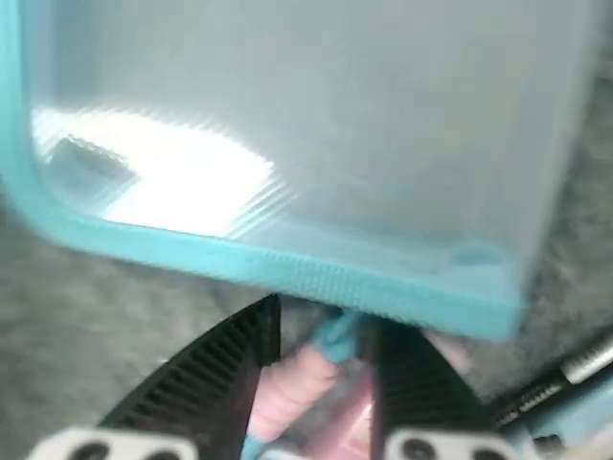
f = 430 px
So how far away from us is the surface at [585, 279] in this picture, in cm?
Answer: 12.3 cm
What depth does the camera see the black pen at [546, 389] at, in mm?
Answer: 132 mm
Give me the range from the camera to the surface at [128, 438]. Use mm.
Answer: 73 mm
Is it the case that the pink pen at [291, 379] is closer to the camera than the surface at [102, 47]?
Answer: no
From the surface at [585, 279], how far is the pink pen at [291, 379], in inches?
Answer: 3.5 in
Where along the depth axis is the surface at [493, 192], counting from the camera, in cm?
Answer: 11.4 cm
